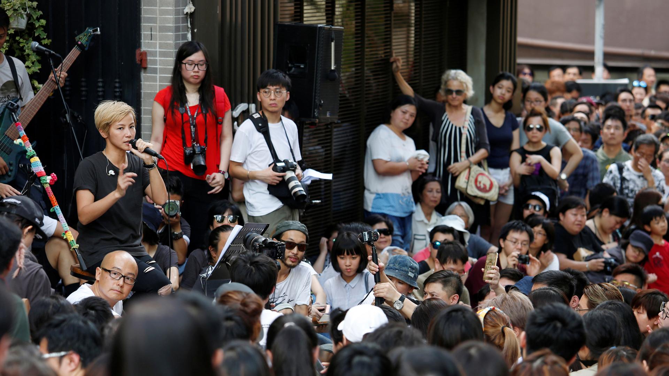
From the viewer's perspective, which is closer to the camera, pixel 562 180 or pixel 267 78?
pixel 267 78

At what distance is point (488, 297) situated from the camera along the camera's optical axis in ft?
42.0

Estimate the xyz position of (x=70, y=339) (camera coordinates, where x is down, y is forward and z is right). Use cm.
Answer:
(62, 707, -108)

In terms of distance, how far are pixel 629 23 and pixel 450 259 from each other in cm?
3213

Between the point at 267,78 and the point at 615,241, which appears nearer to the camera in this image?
the point at 267,78

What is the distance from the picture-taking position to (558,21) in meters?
43.7

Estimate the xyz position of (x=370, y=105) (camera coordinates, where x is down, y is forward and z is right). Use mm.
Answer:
(-899, 18937, 397)

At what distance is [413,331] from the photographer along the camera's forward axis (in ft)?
24.0

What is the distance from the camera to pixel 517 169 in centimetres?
1861

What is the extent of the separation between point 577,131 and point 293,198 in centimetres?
849

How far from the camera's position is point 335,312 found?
952cm

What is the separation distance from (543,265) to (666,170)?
519cm

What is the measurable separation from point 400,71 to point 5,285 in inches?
568

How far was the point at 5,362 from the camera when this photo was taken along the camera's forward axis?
5.25 metres

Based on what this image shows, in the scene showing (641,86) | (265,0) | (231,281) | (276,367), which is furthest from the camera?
(641,86)

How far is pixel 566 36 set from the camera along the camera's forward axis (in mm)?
43875

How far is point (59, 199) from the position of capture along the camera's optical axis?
1479 centimetres

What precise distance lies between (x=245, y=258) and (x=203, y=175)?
4.07 metres

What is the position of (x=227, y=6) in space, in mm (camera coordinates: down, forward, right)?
(-1495, 14258, -880)

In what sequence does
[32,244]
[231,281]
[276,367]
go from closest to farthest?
[276,367] < [231,281] < [32,244]

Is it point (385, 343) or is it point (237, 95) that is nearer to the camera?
point (385, 343)

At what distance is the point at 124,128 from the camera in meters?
11.2

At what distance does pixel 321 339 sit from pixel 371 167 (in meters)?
6.93
